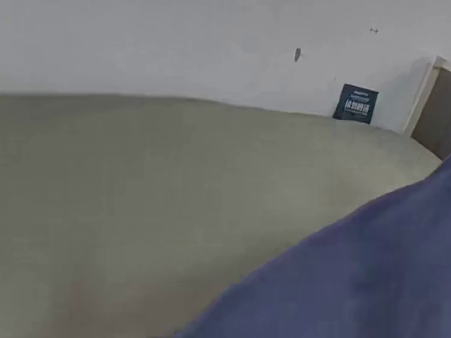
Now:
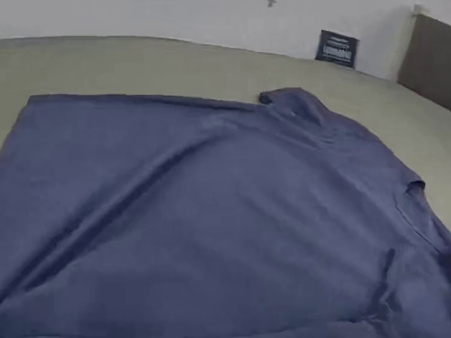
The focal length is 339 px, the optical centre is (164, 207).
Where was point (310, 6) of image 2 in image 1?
[333, 57]
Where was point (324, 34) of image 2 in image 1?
[347, 89]
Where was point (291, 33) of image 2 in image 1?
[313, 88]
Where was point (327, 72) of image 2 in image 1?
[353, 139]
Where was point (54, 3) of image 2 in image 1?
[52, 52]
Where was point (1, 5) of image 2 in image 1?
out of view
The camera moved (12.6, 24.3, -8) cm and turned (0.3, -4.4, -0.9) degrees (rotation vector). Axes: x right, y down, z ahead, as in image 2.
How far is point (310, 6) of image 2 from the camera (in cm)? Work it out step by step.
Same point in image 1: (333, 57)
Lens distortion: too large to triangulate
Estimated depth ≈ 101.2 cm
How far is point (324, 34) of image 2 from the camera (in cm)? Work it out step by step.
Same point in image 1: (347, 89)
Lens distortion: too large to triangulate
Estimated depth ≈ 107.9 cm
